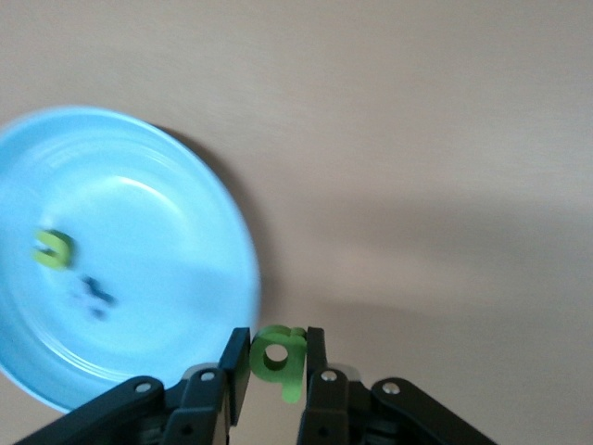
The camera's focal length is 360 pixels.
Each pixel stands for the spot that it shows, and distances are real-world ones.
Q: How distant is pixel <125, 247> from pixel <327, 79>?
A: ~16.5 cm
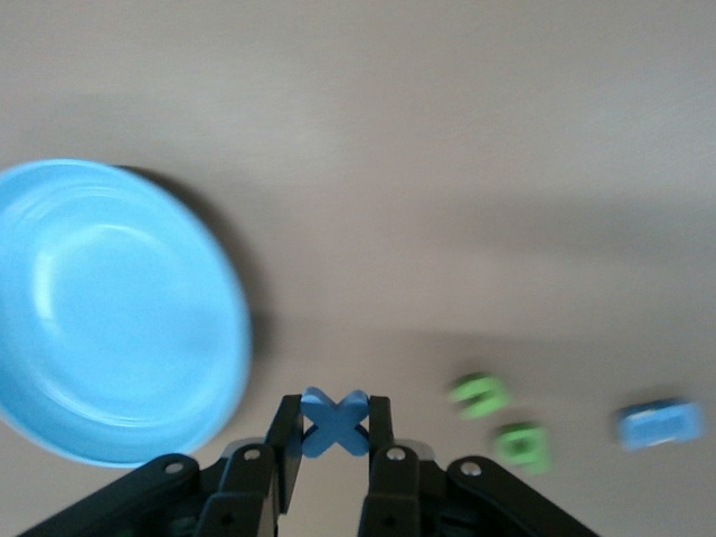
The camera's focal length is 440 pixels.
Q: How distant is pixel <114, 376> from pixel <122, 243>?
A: ~9.2 cm
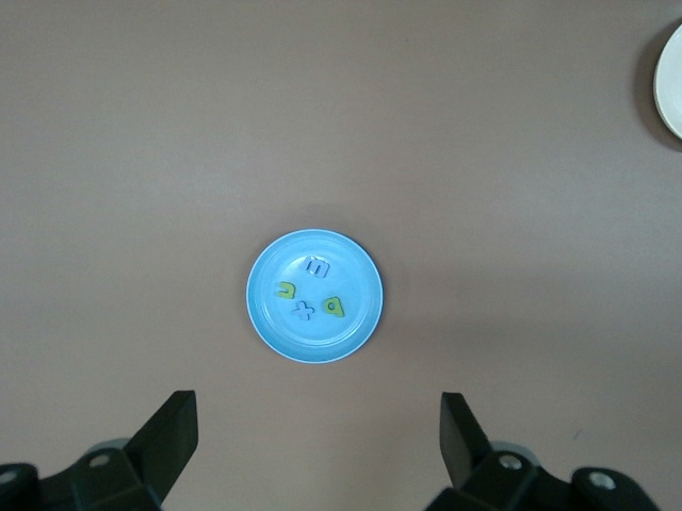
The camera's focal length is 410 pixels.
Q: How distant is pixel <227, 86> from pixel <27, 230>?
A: ~37.8 cm
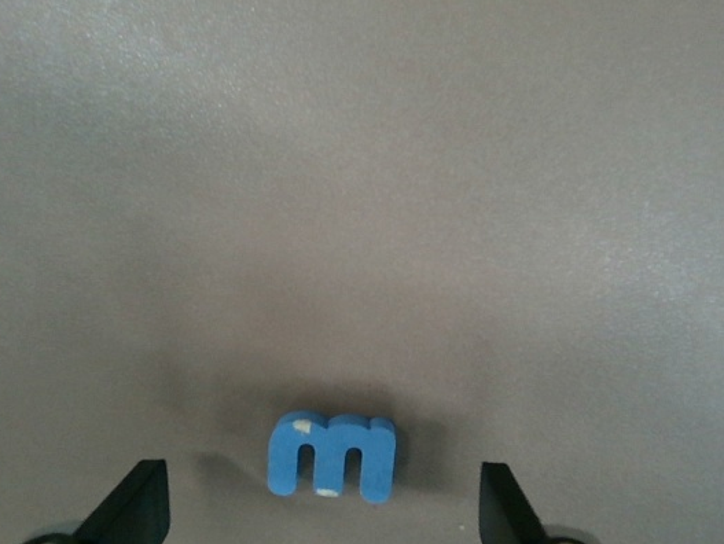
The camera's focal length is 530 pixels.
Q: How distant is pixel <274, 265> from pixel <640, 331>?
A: ~10.8 cm
